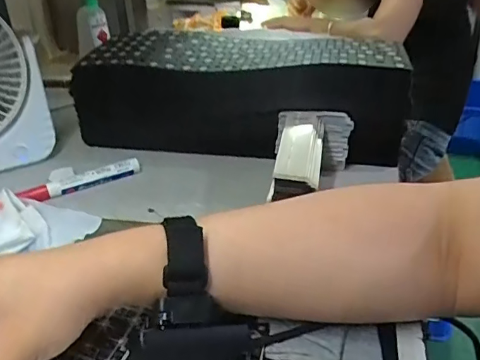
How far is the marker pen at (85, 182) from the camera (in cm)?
51.2
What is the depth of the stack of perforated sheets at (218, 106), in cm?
56.4
